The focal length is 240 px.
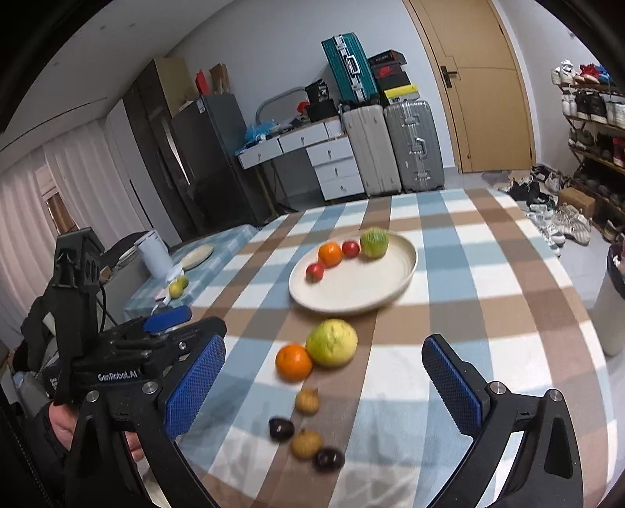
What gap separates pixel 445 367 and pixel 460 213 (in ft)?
1.449

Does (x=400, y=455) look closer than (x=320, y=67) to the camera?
Yes

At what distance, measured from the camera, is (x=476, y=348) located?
20.0 cm

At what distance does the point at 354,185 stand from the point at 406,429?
1841 mm

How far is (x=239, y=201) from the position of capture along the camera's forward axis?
6.966 feet

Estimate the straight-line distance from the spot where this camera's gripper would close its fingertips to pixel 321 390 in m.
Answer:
0.130

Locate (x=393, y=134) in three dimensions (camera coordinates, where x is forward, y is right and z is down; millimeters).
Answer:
(1472, 500, -976)

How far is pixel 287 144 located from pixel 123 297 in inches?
62.41

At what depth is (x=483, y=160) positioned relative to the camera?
1722mm

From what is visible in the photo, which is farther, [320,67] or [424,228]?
[320,67]

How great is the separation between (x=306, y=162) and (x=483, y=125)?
5.727 feet

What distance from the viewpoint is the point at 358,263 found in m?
0.389

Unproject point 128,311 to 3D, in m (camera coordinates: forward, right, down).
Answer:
(0.850, -0.930, 0.192)

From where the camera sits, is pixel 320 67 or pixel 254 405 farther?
pixel 320 67

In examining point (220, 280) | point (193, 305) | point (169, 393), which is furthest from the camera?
point (220, 280)

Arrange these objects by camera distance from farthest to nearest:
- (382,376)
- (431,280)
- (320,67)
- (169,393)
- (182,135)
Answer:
(182,135) → (320,67) → (431,280) → (382,376) → (169,393)

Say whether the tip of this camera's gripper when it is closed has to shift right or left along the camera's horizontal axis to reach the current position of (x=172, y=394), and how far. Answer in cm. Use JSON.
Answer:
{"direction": "left", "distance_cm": 5.1}

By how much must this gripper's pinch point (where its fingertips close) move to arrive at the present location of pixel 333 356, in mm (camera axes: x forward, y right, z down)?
(95, 8, 47)

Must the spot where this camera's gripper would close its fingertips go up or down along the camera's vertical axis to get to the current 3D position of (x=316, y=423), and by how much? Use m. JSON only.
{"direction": "down", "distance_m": 0.109}

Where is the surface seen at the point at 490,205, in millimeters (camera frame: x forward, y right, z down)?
(415, 360, -142)

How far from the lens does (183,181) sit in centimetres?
221.6

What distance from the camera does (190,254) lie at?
1023 millimetres

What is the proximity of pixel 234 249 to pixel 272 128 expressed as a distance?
1.525 m

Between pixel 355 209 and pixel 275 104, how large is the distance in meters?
2.010

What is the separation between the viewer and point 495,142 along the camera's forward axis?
1563 mm

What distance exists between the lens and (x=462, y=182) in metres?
1.711

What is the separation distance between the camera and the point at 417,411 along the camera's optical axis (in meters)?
0.174
